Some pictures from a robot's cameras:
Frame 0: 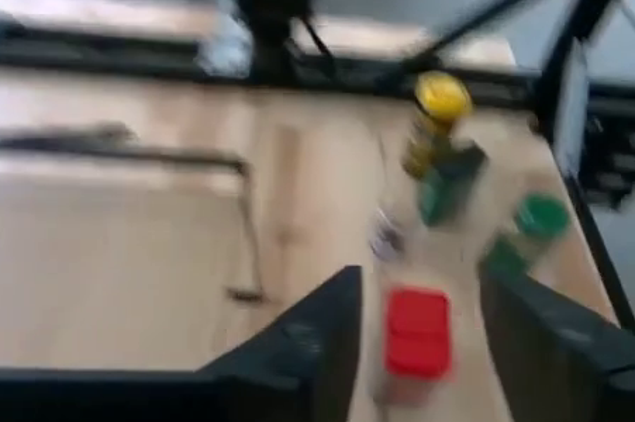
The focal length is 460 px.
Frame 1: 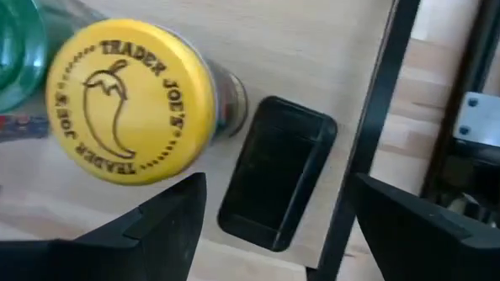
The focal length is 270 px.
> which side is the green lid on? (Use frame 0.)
Right.
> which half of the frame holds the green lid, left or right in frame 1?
Left.
